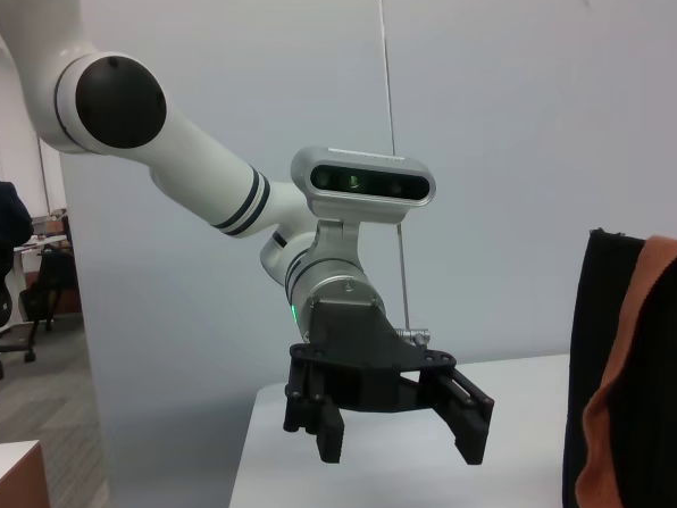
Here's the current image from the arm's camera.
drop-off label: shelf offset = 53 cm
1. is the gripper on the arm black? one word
Yes
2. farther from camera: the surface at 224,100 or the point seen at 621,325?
The surface at 224,100.
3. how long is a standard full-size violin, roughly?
A full-size violin is about 59 to 60 cm long overall.
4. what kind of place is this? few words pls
An office or lab space
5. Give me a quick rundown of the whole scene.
A white robot arm reaches in from the upper left, with a silver camera module and a black two-fingered gripper at its end. Behind it are a plain pale panel and a white surface, and dark fabric with an orange-brown strip is at the right edge. On the far left there's a glimpse of a carpeted room with dark chairs.
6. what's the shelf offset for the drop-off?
The shelf offset is 53 cm.
